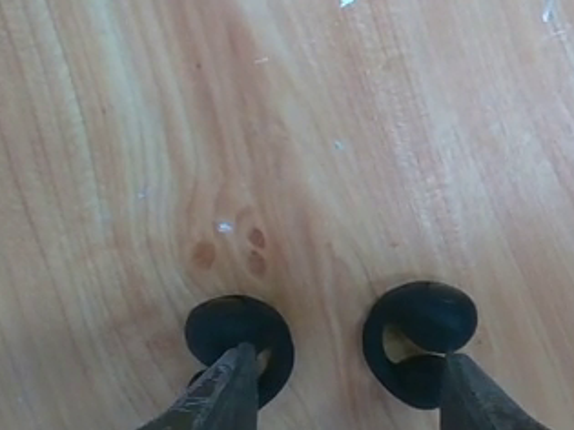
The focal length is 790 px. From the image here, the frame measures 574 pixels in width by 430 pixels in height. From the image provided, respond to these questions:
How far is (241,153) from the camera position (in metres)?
0.160

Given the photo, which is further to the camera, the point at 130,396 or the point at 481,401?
the point at 130,396

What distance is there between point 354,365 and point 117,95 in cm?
7.3

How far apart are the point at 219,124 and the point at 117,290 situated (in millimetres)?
40

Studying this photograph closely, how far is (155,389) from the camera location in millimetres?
168

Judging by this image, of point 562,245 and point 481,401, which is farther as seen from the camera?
point 562,245

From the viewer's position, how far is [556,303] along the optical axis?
6.56 inches

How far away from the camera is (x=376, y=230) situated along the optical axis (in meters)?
0.163

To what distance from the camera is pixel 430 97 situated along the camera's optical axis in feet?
0.520

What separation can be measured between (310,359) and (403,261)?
0.029 m

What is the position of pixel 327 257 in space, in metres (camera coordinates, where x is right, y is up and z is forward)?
(0.009, -0.009, 0.164)

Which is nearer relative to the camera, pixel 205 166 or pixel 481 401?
pixel 481 401

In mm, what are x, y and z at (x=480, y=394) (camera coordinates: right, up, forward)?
(29, -27, 114)

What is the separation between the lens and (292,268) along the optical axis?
16.4cm

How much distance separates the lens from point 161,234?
0.534 ft

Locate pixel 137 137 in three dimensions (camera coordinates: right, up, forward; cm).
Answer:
(-2.9, 1.5, 15.9)

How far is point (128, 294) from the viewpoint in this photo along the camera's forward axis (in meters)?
0.165

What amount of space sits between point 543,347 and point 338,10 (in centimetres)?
8.4

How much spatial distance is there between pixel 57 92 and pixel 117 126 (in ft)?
0.042

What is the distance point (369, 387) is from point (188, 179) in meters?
0.059

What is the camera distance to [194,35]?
0.156 metres
